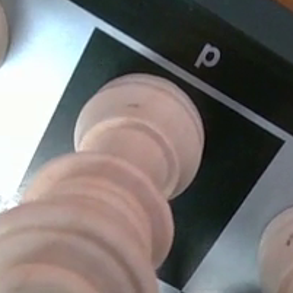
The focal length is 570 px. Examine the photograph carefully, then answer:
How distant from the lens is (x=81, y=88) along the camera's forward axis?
8.7 cm

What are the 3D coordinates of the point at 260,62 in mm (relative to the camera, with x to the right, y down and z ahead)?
(16, -12, 81)

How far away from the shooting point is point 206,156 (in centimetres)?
8.7

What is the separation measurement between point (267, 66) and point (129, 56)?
0.77 inches

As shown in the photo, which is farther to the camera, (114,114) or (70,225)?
(114,114)

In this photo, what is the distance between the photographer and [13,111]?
90mm

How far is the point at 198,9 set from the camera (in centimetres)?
8.0

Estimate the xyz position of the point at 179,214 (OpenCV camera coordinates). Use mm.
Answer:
(5, 11, 91)

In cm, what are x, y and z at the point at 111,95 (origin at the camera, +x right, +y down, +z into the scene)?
(-0.4, -0.6, 7.6)

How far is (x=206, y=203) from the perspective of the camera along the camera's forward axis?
89 millimetres

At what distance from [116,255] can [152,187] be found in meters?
0.01

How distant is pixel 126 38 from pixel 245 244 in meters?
0.04

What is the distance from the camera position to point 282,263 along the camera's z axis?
0.256 ft

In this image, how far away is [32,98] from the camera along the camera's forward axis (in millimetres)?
88

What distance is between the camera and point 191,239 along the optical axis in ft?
0.30

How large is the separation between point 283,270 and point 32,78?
1.79 inches

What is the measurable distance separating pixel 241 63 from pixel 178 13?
11 mm

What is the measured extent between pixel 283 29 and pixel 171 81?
0.02 metres

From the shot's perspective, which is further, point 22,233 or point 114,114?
point 114,114

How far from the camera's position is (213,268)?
93mm
